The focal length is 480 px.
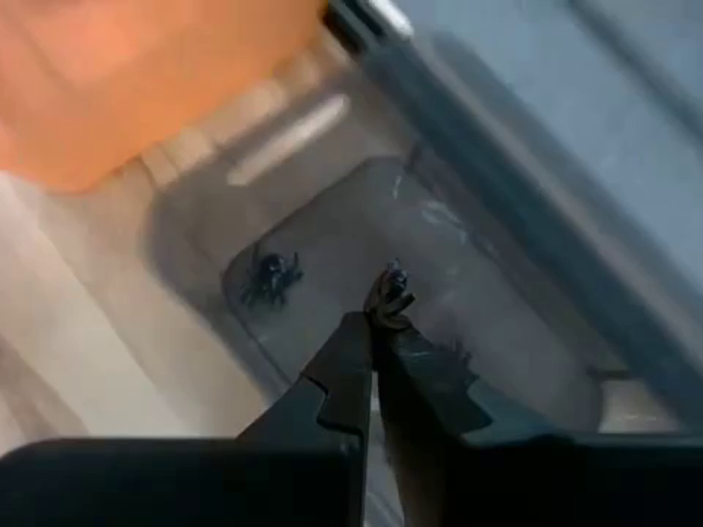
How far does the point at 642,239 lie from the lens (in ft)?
0.803

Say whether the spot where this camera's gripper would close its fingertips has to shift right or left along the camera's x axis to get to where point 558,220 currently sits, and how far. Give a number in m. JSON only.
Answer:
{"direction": "right", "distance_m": 0.089}

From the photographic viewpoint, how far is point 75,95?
171 mm

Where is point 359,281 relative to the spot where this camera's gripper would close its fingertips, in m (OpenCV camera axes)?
(-0.003, -0.009, 0.121)

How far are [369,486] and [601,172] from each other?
19.8 cm

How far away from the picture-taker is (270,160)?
0.796 ft

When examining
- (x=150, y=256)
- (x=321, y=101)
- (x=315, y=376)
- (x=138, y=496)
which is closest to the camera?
(x=138, y=496)

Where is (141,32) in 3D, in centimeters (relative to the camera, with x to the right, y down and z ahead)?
(-11.4, -12.5, 25.2)

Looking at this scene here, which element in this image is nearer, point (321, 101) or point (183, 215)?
point (183, 215)

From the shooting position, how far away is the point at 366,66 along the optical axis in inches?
10.09

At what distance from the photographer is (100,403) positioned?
0.208 meters

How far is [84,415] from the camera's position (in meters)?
0.206

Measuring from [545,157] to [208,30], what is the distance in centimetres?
16.9

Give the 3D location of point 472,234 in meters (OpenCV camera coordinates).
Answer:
(0.061, -0.014, 0.242)

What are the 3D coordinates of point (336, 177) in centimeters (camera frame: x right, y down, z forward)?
(-0.8, -4.4, 24.3)

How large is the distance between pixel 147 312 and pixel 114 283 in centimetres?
2.1

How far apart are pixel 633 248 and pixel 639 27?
14.3 centimetres

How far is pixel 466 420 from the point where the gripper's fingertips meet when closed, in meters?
0.048

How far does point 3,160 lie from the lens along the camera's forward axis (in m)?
0.176

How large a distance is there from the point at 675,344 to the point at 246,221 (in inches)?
8.11

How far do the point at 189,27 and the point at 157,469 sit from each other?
0.187m

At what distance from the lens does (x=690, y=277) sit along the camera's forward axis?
243 millimetres

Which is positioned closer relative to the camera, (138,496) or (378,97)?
(138,496)

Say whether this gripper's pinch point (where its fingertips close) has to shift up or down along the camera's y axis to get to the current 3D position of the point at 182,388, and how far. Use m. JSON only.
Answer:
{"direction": "down", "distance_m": 0.039}

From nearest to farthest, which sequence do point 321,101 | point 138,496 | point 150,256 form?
point 138,496
point 150,256
point 321,101

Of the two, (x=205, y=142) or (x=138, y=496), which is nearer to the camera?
(x=138, y=496)

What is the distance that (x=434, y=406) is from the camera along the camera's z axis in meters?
0.067
